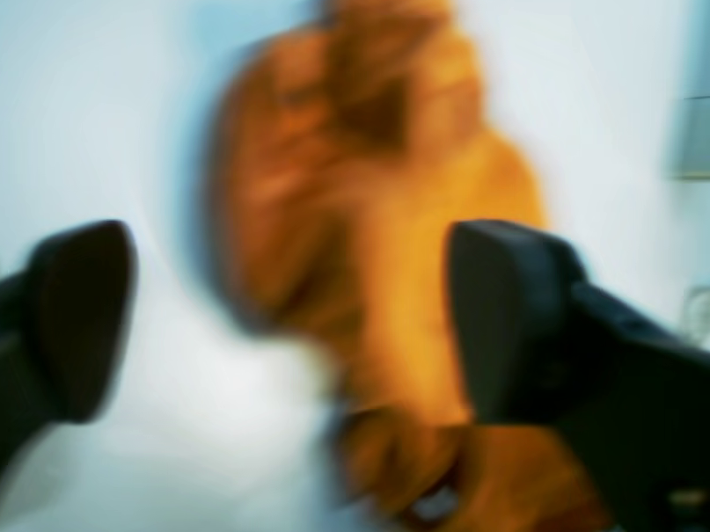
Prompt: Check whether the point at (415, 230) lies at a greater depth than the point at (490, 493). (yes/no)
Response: No.

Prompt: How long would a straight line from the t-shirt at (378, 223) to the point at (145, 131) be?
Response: 95mm.

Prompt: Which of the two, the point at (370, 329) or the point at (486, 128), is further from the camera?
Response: The point at (486, 128).

